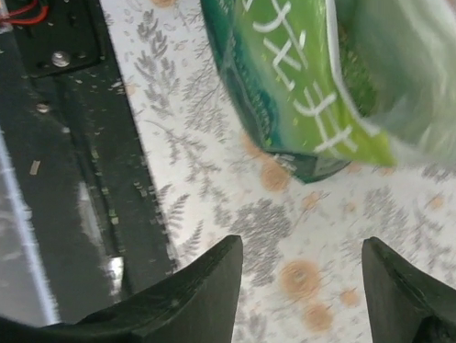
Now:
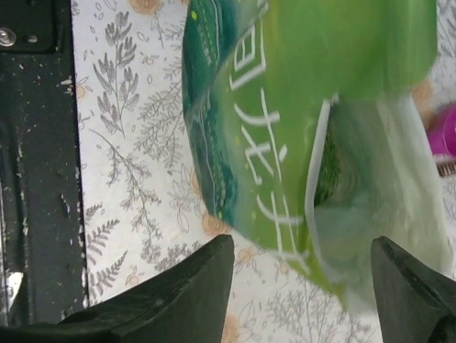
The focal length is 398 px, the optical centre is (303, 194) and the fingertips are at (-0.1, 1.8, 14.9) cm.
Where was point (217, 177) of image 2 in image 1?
[258, 108]
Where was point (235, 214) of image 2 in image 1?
[280, 132]
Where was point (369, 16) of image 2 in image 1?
out of view
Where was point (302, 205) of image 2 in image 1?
[331, 78]
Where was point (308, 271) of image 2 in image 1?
[356, 147]
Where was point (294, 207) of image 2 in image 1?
[325, 86]
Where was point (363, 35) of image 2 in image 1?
out of view
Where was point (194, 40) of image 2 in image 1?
out of view
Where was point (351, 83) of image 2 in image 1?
out of view
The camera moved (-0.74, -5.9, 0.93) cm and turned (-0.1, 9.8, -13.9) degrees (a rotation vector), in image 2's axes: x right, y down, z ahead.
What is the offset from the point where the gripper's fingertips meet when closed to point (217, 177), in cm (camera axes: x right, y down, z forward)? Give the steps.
Match in image 1: (258, 108)
Lens distortion: small
With the camera's turn undone = (258, 108) rotated by (0.1, -9.8, 13.9) degrees = (211, 88)
Shift in y = 88 - 177 = -89 px
Pixels from centre = 88 - 194 = -106 px
Depth = (focal length × move down - pixels from centre × move ahead) / shift = (398 × (-5.9) - (-106) × 0.93) / (-89) = (-2348.2 - (-98.58)) / (-89) = -2249.62 / (-89) = 25.3 cm
Right of the camera = (x - centre x) × depth / focal length = (217 - 303) × 25.3 / 398 = -5.5 cm
Down from the camera = (y - centre y) × depth / focal length = (177 - 194) × 25.3 / 398 = -1.1 cm
From the fingertips = (right, down, depth) - fingertips = (-5.5, -1.1, 25.3) - (-0.1, 1.8, 14.9) = (-5.4, -2.9, 10.4) cm
Between the fingers? no
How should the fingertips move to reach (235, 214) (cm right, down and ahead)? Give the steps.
Match in image 1: (280, 132)
Lens distortion: small
With the camera's turn undone = (280, 132) rotated by (0.1, -9.8, 13.9) degrees = (227, 118)
Shift in y = 118 - 214 = -96 px
Pixels from centre = 118 - 194 = -76 px
Depth = (focal length × move down - pixels from centre × move ahead) / shift = (398 × (-5.9) - (-76) × 0.93) / (-96) = (-2348.2 - (-70.68)) / (-96) = -2277.52 / (-96) = 23.7 cm
Right of the camera = (x - centre x) × depth / focal length = (235 - 303) × 23.7 / 398 = -4.0 cm
Down from the camera = (y - centre y) × depth / focal length = (214 - 194) × 23.7 / 398 = 1.2 cm
From the fingertips = (right, down, depth) - fingertips = (-4.0, 1.2, 23.7) - (-0.1, 1.8, 14.9) = (-3.9, -0.6, 8.8) cm
Between the fingers? no
